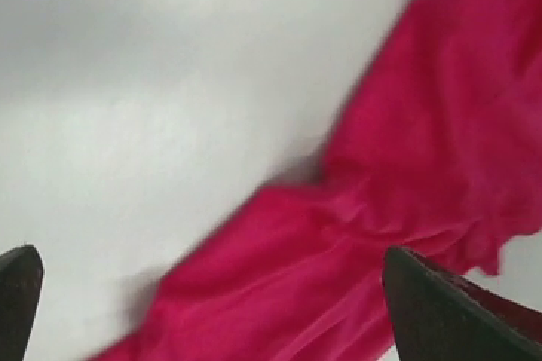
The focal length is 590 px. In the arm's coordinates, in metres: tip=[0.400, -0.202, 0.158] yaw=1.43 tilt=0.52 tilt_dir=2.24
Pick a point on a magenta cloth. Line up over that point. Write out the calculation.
Magenta cloth: pixel (501, 98)
Going straight down, the gripper lands at: (83, 85)
Error right in the image: about 0.226 m
Error up in the image: about -0.027 m
Image right, in the arm's axes = (cos(yaw), sin(yaw)) = (cos(1.43), sin(1.43)) = (0.140, 0.990)
Image up, in the arm's axes = (-sin(yaw), cos(yaw)) = (-0.990, 0.140)
Move = error right * image right + error up * image up = 0.226 * (0.140, 0.990) + (-0.027) * (-0.990, 0.140) = (0.058, 0.220) m
Goal = tip + move = (0.400, -0.202) + (0.058, 0.220) = (0.458, 0.018) m
Distance to move = sqrt(0.058^2 + 0.220^2) = 0.228 m
Already lined up (within 0.02 m)? 0.228 >= 0.02, so no
